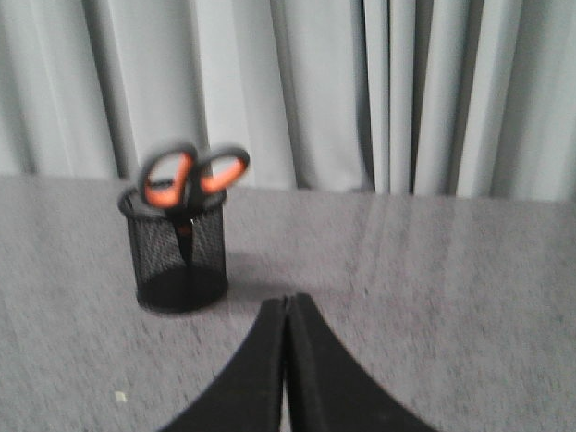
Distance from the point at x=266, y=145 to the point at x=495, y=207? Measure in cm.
31.1 centimetres.

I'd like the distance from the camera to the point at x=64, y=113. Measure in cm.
66.8 centimetres.

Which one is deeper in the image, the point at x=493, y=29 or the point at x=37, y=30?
The point at x=37, y=30.

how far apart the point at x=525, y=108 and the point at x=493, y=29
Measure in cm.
11.4 centimetres.

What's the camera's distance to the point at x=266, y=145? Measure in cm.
63.4 centimetres.

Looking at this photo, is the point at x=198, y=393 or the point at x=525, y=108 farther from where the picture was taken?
The point at x=525, y=108.

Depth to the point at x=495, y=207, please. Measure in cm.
57.9 centimetres.

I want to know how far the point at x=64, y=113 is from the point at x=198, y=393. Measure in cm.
52.3 centimetres.

